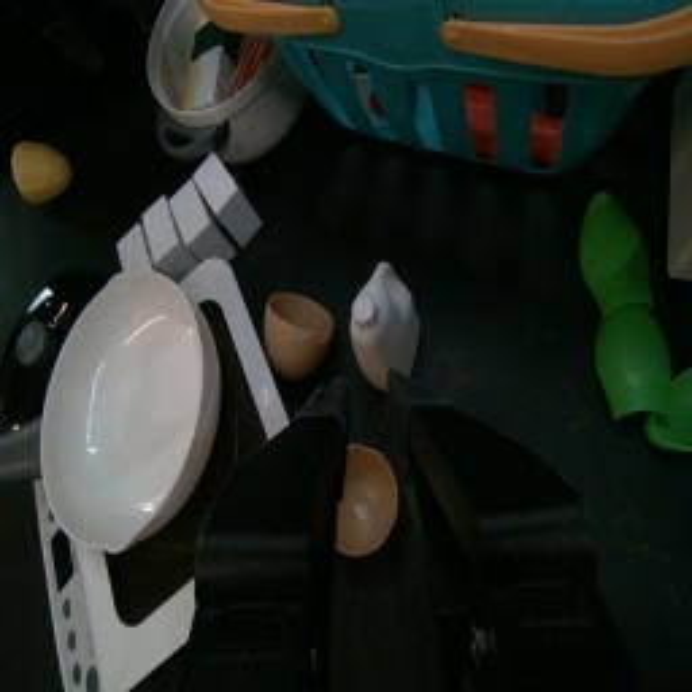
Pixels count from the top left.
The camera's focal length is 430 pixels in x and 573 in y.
The distance between the camera and the point at <423, 174> comes out to 0.31 metres.
The direct distance between the point at <177, 228> and the point at <423, 174> works out to 0.18 metres.
In this photo, of the point at <485, 355> and the point at <206, 117>, the more distant one is the point at <206, 117>.
In the real scene, the point at <528, 625> and the point at <474, 382> are separated by 0.20 metres, point to point.
Between the point at <528, 625> and the point at <460, 177>, the more distant from the lens is the point at <460, 177>.
distance from the point at <460, 177> to the point at <485, 355> is roughly 0.10 metres
Comparing the point at <177, 228> and the point at <474, 382>, the smaller distance from the camera belongs to the point at <474, 382>.
